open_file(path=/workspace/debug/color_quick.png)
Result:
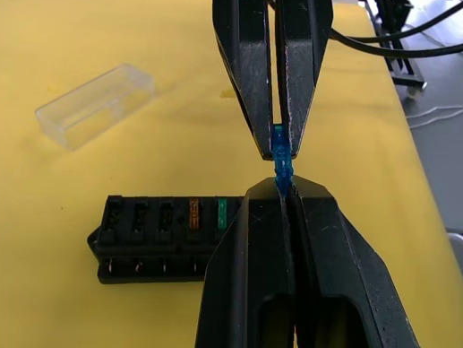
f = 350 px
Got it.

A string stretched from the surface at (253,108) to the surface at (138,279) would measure 150 mm.
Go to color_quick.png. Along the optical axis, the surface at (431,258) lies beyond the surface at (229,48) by 136 mm.
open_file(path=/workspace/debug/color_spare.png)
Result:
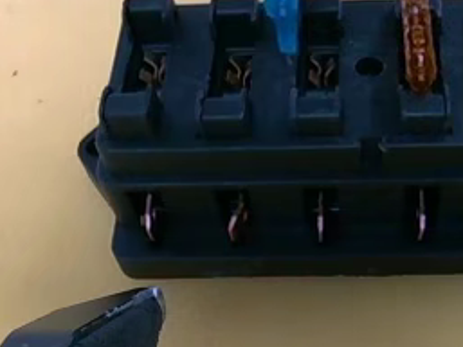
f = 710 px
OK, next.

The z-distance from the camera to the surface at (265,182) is 119 mm.
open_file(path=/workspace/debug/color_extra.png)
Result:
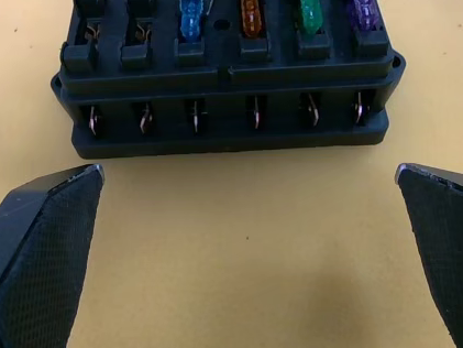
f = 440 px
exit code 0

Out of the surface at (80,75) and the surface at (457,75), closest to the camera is the surface at (80,75).
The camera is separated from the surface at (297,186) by 127 mm.
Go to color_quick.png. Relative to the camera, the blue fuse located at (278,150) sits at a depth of 86 mm.
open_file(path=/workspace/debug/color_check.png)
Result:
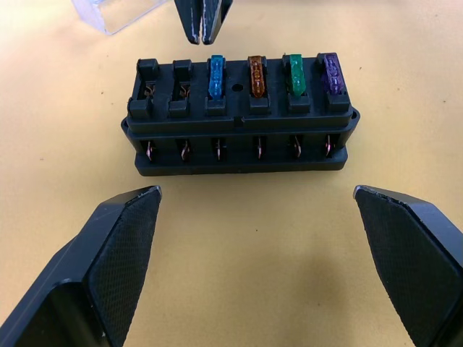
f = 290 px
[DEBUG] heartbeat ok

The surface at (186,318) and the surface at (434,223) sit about 83 mm from each other.
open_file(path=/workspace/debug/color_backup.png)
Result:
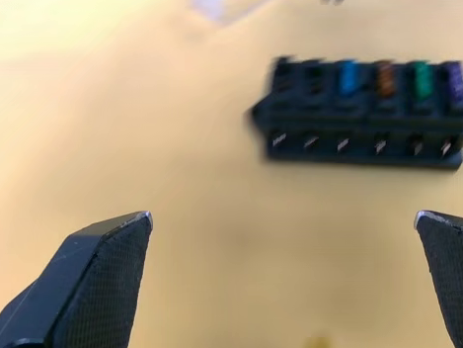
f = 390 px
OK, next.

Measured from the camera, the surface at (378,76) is 176 mm away.
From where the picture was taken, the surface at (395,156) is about 175 mm away.
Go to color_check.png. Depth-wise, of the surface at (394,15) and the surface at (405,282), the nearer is the surface at (405,282).
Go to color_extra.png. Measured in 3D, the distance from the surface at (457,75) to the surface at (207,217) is 95 mm.
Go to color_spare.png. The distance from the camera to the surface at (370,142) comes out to 114 mm.
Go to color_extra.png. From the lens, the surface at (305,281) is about 114 mm away.
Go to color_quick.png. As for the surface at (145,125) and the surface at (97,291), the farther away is the surface at (145,125).
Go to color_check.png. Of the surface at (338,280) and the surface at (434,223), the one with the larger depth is the surface at (338,280).
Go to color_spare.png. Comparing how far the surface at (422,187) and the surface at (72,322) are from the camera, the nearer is the surface at (72,322).
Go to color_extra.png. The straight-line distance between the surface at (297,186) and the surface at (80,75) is 68 mm.
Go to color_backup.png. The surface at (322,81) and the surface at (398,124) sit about 40 mm from each other.
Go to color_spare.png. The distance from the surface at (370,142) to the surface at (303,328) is 36 mm.
